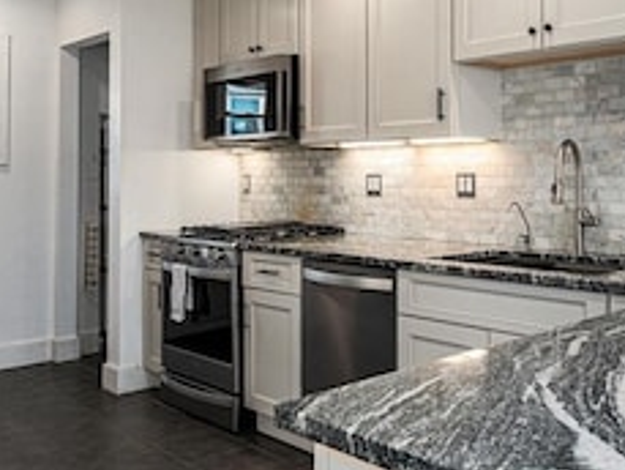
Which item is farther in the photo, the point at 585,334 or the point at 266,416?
the point at 266,416

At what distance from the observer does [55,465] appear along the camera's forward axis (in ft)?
12.0

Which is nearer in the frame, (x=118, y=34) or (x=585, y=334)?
(x=585, y=334)

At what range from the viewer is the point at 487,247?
11.4ft

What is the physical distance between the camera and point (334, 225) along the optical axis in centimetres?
441

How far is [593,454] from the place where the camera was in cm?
87

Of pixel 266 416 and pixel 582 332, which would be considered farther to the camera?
pixel 266 416

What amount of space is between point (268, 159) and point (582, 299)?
2.83 metres

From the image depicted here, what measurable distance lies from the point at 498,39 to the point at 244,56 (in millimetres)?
1870

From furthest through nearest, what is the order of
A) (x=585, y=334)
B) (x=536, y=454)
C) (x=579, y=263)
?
(x=579, y=263) > (x=585, y=334) > (x=536, y=454)

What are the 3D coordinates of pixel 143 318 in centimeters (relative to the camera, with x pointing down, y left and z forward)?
(45, 90, 478)

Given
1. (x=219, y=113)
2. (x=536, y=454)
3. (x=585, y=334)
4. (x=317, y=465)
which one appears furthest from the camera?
(x=219, y=113)

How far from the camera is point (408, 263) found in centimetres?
299

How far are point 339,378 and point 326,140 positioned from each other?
1.22 m

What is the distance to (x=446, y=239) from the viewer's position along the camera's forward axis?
3.71 metres

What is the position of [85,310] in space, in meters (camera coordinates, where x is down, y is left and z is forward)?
(0.48, 1.44, 5.73)

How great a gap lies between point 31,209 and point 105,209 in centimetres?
45

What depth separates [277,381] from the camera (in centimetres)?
369

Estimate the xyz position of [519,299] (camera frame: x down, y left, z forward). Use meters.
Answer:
(0.21, -0.70, 2.59)

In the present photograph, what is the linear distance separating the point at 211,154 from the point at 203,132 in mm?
268

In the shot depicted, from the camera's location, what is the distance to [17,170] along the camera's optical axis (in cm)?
542

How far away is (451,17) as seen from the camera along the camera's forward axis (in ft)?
10.4

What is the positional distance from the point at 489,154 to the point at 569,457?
8.98 ft
